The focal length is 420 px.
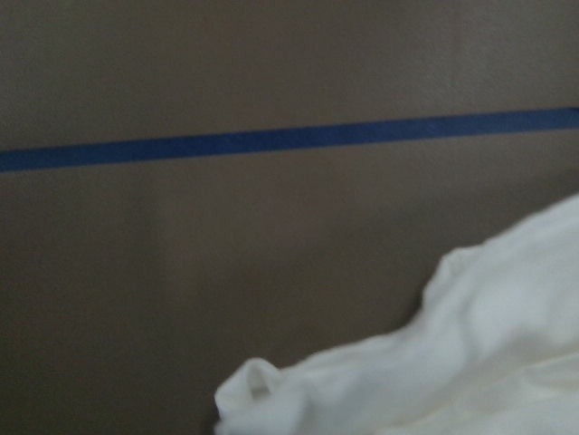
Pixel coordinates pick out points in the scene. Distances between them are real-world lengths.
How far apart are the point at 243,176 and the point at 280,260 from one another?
0.142 feet

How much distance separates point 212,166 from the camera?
199 millimetres

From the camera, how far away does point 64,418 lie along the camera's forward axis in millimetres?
181

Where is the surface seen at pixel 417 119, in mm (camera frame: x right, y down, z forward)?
(61, -48, 203)

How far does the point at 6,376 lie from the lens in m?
0.18

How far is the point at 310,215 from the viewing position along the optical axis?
0.20 metres

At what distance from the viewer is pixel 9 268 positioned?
191 mm

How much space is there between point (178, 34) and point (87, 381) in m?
0.17

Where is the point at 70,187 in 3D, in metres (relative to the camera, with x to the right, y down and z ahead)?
(-0.103, -0.015, 0.198)

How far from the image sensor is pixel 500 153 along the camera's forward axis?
200 mm

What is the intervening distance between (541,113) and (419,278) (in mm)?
101

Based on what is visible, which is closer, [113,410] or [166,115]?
[113,410]

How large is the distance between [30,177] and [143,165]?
5.4 centimetres

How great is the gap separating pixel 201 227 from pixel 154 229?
2.2 cm

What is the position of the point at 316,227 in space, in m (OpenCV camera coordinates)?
(0.012, 0.003, 0.194)

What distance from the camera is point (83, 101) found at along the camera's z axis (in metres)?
0.20

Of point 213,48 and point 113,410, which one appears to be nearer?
point 113,410

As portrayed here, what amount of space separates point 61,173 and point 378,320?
0.16 metres

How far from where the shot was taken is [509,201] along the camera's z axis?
7.73 inches

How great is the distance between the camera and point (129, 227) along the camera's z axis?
0.639 ft
